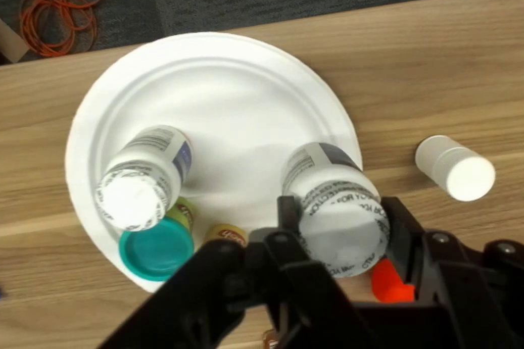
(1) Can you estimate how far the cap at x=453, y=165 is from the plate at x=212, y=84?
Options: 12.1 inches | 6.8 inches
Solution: 6.8 inches
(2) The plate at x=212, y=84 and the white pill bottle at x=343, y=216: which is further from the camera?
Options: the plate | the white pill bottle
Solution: the plate
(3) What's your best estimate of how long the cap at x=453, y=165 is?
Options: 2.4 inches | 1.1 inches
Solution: 2.4 inches
